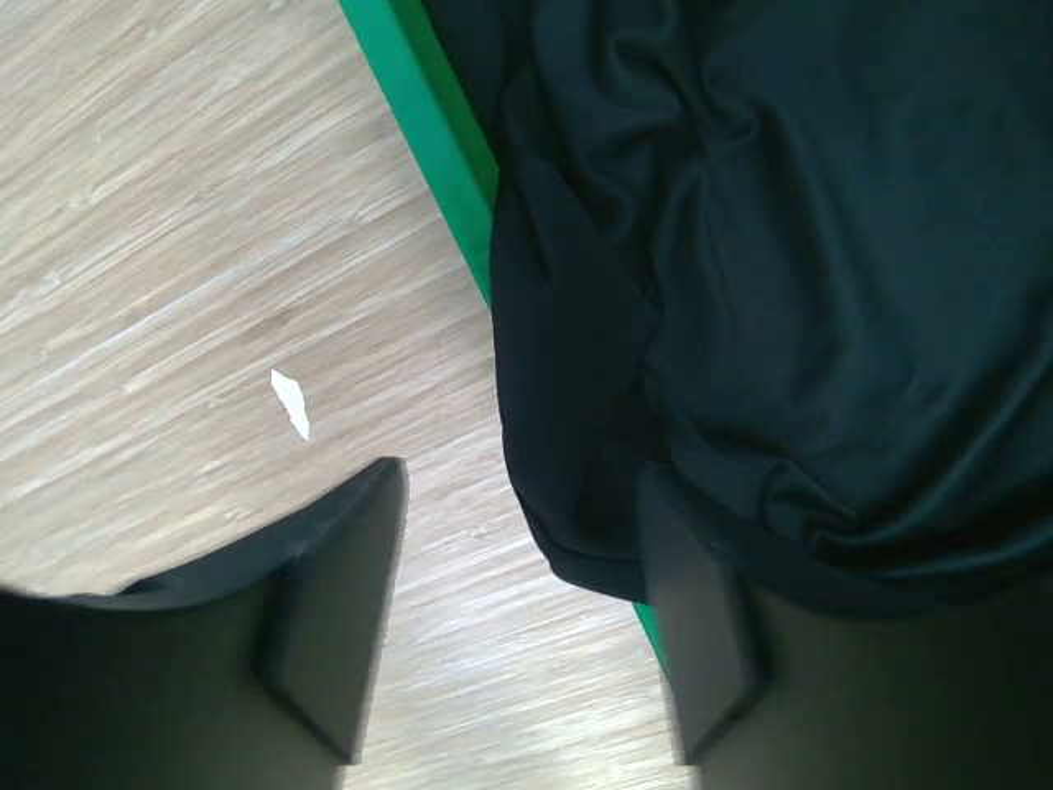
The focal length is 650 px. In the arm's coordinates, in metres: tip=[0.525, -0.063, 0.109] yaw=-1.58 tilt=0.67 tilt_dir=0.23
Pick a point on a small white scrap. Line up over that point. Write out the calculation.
Small white scrap: pixel (287, 390)
Where the gripper would land: (527, 453)
Gap right in the picture ≈ -0.110 m
Gap up in the picture ≈ -0.005 m (measured in the arm's xy plane; from this camera angle, the point appears above the landing spot)
Picture right, in the arm's axes = (cos(yaw), sin(yaw)) = (cos(-1.58), sin(-1.58)) = (-0.009, -1.000)
Picture up, in the arm's axes = (-sin(yaw), cos(yaw)) = (1.000, -0.009)
Move = gap right * picture right + gap up * picture up = -0.110 * (-0.009, -1.000) + (-0.005) * (1.000, -0.009) = (-0.004, 0.110) m
Goal = tip + move = (0.525, -0.063) + (-0.004, 0.110) = (0.521, 0.047) m
Distance to move = sqrt((-0.004)^2 + 0.110^2) = 0.110 m
Lined up already (within 0.02 m)? 0.110 >= 0.02, so no
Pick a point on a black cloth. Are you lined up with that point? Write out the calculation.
Black cloth: pixel (774, 250)
Where the gripper would land: (527, 453)
Gap right in the picture ≈ 0.067 m
Gap up in the picture ≈ 0.051 m
Picture right, in the arm's axes = (cos(yaw), sin(yaw)) = (cos(-1.58), sin(-1.58)) = (-0.009, -1.000)
Picture up, in the arm's axes = (-sin(yaw), cos(yaw)) = (1.000, -0.009)
Move = gap right * picture right + gap up * picture up = 0.067 * (-0.009, -1.000) + 0.051 * (1.000, -0.009) = (0.050, -0.067) m
Goal = tip + move = (0.525, -0.063) + (0.050, -0.067) = (0.575, -0.130) m
Distance to move = sqrt(0.050^2 + (-0.067)^2) = 0.084 m
Lined up (within 0.02 m)? 0.084 >= 0.02, so no
